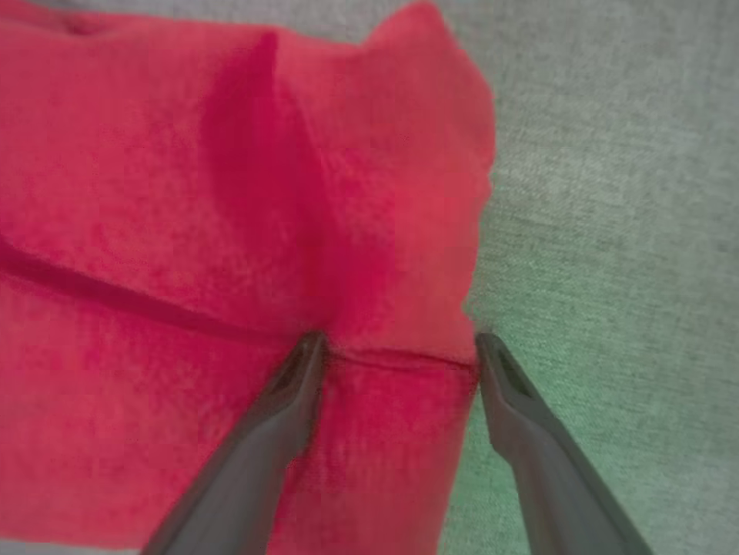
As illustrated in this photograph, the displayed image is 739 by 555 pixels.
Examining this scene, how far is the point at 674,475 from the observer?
9.4 centimetres

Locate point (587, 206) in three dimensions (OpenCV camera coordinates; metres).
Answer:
(0.054, -0.017, 0.091)

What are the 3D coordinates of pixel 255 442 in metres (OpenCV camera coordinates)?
(-0.022, 0.031, 0.071)

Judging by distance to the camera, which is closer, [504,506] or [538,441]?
[538,441]

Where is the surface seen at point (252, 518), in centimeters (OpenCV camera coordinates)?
(-2.0, 4.0, 6.1)

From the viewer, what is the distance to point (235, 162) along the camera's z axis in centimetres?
10.1

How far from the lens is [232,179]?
101 mm

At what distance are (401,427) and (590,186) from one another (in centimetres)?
7.6

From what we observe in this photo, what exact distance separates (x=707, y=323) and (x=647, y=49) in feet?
0.226

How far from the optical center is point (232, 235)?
0.334 ft

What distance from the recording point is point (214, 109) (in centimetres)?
9.9

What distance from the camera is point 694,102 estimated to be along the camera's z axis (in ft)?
0.285

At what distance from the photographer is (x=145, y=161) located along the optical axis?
10.2 cm

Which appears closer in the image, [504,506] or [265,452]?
[265,452]

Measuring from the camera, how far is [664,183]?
89 millimetres

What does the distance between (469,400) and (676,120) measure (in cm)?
8.5

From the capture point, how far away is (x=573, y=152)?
0.091 meters

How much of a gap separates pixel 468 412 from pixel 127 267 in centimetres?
10.0

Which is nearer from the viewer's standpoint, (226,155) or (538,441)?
(538,441)

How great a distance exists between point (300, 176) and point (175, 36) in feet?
0.148
